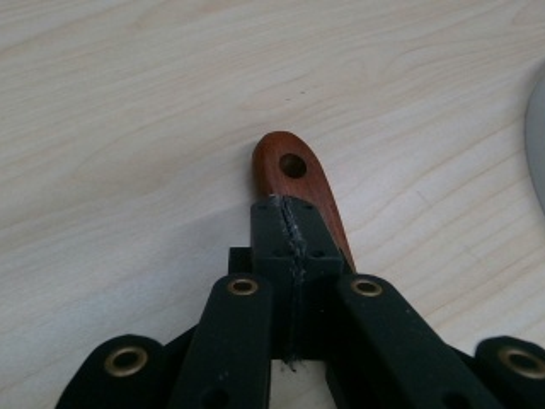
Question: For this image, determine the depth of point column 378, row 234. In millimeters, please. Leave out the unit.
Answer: 130

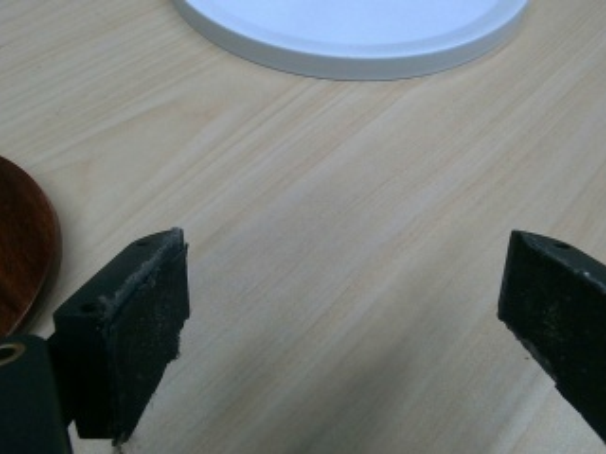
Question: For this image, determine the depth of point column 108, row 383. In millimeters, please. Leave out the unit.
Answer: 66

